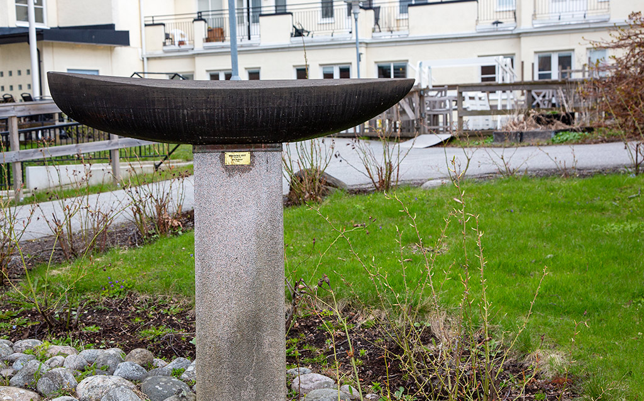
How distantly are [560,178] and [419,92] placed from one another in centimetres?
943

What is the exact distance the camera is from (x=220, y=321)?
8.89 ft

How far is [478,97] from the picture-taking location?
727 inches

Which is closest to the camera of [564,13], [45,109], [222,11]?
[45,109]

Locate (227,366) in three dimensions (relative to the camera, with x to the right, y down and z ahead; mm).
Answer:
(-413, 727, 2719)

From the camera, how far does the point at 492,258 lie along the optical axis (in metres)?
4.67

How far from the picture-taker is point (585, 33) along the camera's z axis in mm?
20391

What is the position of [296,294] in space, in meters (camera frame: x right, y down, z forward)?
(-0.16, 0.58, 3.80)

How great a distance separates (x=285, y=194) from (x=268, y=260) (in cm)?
513

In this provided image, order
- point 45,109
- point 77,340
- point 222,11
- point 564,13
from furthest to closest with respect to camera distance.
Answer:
point 222,11 → point 564,13 → point 45,109 → point 77,340

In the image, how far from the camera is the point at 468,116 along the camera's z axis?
17.6 metres

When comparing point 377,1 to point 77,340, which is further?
point 377,1

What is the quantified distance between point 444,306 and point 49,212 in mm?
5426

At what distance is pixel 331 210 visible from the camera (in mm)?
6215

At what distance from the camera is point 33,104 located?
9.02m

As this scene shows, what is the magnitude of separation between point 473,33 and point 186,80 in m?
20.3

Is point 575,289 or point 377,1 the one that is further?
point 377,1

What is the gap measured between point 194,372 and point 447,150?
34.6 ft

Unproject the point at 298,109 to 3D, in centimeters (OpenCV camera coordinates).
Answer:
(-10, -37, 251)

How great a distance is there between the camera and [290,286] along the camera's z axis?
3.82 meters

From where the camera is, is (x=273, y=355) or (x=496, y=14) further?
(x=496, y=14)

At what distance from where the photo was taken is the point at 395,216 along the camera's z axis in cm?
599

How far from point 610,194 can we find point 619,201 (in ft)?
0.71
